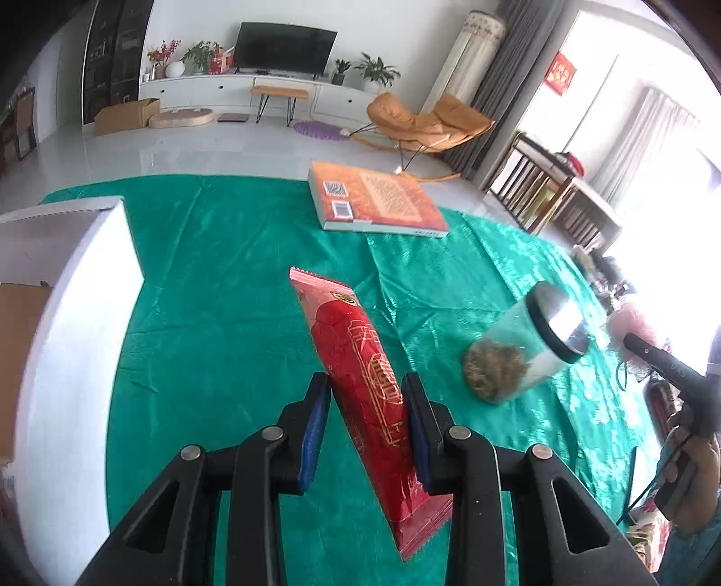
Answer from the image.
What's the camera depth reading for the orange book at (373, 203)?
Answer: 38.3cm
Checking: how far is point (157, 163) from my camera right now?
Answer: 116.1cm
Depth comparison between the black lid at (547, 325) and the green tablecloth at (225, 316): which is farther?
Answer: the green tablecloth
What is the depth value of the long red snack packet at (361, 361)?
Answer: 10.8cm
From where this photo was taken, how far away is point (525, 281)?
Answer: 45.5cm
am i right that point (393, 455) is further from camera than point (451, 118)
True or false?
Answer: false
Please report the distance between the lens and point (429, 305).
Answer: 32.4cm
